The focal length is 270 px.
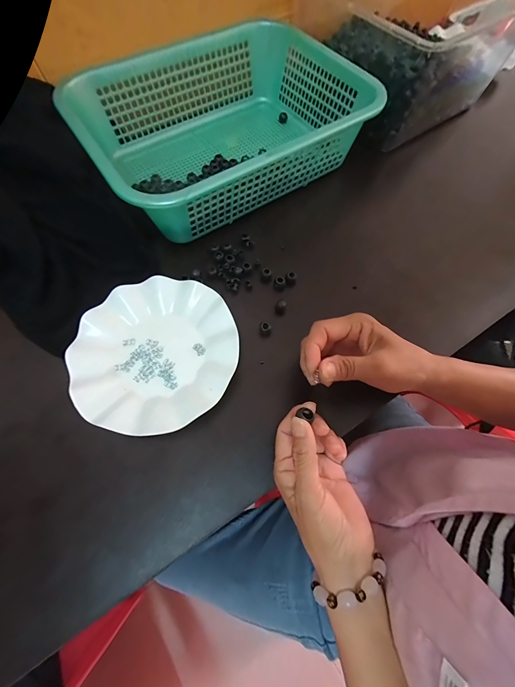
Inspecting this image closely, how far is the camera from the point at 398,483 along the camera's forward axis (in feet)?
1.033

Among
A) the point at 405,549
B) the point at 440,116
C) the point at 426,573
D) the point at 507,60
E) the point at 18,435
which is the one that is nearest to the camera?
the point at 426,573

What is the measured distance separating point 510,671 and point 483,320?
0.346 metres

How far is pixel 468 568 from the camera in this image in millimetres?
182

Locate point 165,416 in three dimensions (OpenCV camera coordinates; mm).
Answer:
(-97, 77, 290)

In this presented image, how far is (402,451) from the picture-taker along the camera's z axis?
35.8 cm

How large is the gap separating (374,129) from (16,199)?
0.515 metres

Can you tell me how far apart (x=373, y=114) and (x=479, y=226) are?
228mm

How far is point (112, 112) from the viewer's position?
0.420 metres

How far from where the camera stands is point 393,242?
423mm

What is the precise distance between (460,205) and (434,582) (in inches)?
19.30

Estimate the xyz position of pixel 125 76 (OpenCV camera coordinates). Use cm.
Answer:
(-19.3, -39.2, 40.1)

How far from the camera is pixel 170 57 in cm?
41.3

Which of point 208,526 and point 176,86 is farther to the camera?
point 176,86

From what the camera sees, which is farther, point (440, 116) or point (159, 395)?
point (440, 116)

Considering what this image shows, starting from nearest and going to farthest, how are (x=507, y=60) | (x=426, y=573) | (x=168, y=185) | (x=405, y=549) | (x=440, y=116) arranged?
(x=426, y=573)
(x=405, y=549)
(x=168, y=185)
(x=440, y=116)
(x=507, y=60)

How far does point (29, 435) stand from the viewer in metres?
0.299

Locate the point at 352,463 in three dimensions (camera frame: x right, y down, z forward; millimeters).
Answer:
(132, 168, 381)

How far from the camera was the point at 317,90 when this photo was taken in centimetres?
44.0

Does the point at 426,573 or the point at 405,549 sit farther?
the point at 405,549

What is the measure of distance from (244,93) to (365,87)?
22.9 centimetres

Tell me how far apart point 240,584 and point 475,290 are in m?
0.553

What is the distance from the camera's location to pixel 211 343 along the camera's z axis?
32.9 centimetres
